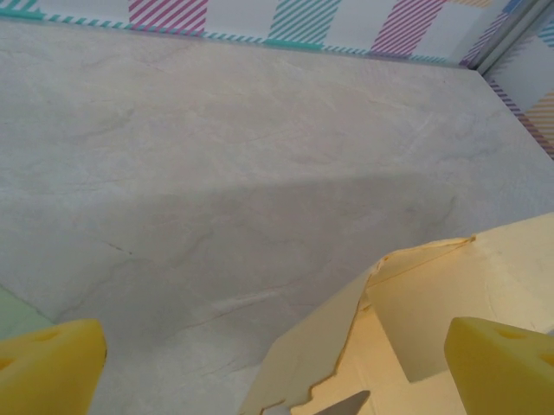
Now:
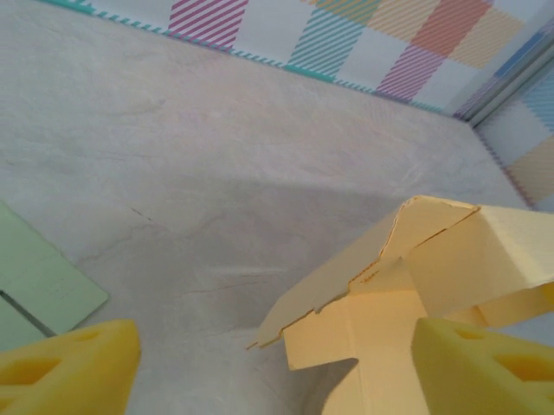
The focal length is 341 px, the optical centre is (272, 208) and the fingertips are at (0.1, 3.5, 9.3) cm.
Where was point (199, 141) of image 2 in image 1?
[176, 150]
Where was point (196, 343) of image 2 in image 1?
[195, 384]
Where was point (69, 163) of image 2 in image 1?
[35, 205]
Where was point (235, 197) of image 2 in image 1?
[221, 209]
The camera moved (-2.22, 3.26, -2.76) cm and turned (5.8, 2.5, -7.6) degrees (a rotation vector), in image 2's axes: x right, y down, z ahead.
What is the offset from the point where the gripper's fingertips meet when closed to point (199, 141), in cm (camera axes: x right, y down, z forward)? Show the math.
Match in image 1: (176, 150)
Lens distortion: small
Corrected for the turn = (176, 150) rotated by (-5.8, -2.5, 7.6) degrees = (168, 171)
Disparity in x = 168 − 199 = -31 px
Pixels from centre = 168 − 272 = -104 px
Depth = (focal length × move right − pixels from centre × move ahead) / disparity = (341 × (-2.22) − (-104) × (-2.76)) / (-31) = (-757.02 − 287.04) / (-31) = -1044.06 / (-31) = 33.7 cm
Right of the camera = (x − centre x) × depth / focal length = (199 − 272) × 33.7 / 341 = -7.2 cm
Down from the camera = (y − centre y) × depth / focal length = (141 − 208) × 33.7 / 341 = -6.6 cm
Offset = (right, down, depth) − fingertips = (-7.2, -6.6, 33.7) − (0.1, 3.5, 9.3) = (-7.3, -10.1, 24.4) cm
Is that point where the fingertips would close? no
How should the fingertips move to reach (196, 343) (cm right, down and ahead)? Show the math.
Match in image 1: (195, 384)
Lens distortion: small
Corrected for the turn = (195, 384) rotated by (-5.8, -2.5, 7.6) degrees = (147, 419)
Disparity in y = 419 − 343 = 76 px
Pixels from centre = 419 − 208 = 211 px
Depth = (focal length × move down − pixels from centre × move ahead) / disparity = (341 × 3.26 − 211 × (-2.76)) / 76 = (1111.66 − (-582.36)) / 76 = 1694.02 / 76 = 22.3 cm
Right of the camera = (x − centre x) × depth / focal length = (196 − 272) × 22.3 / 341 = -5.0 cm
Down from the camera = (y − centre y) × depth / focal length = (343 − 208) × 22.3 / 341 = 8.8 cm
Offset = (right, down, depth) − fingertips = (-5.0, 8.8, 22.3) − (0.1, 3.5, 9.3) = (-5.1, 5.3, 13.0) cm
Is that point where the fingertips would close? no
